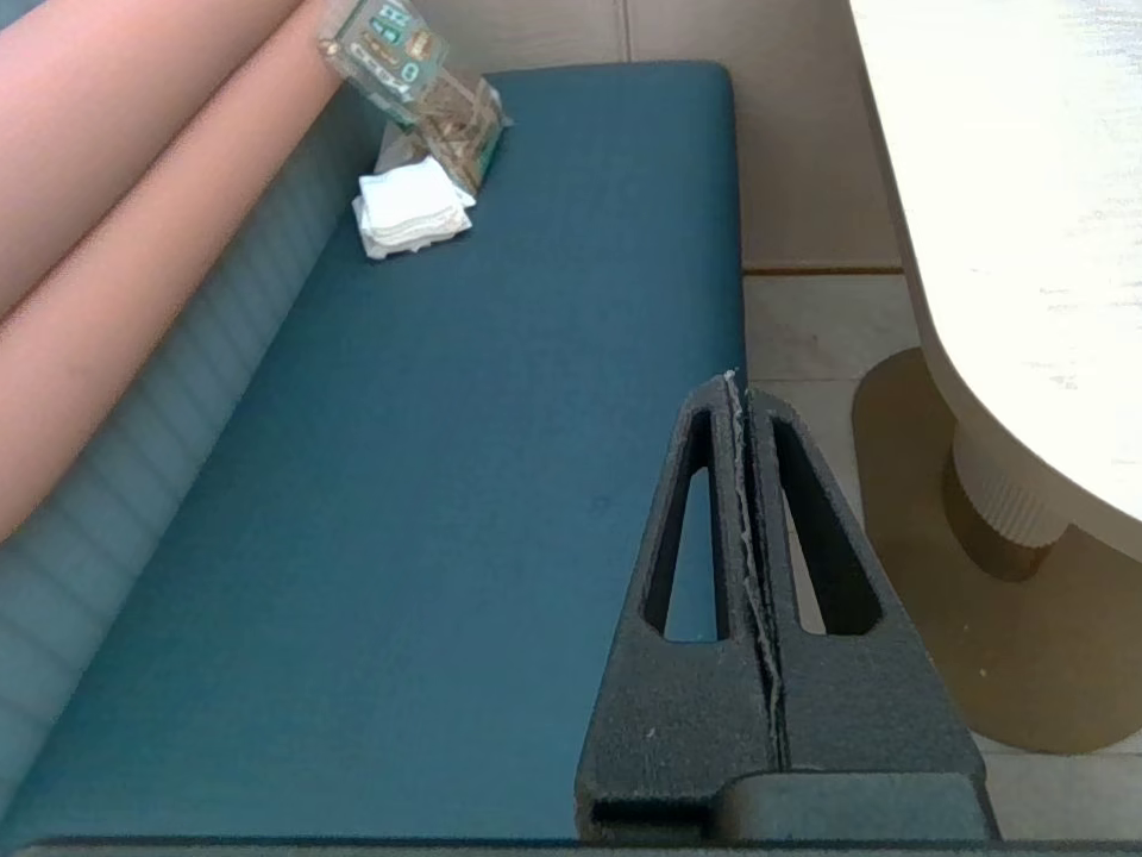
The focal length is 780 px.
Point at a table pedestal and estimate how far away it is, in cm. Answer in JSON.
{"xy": [1036, 611], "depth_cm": 109.1}
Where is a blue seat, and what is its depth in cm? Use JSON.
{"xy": [339, 686], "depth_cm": 61.3}
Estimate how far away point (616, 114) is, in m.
1.232
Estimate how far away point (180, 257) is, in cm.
69.4
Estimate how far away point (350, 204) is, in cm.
110.3
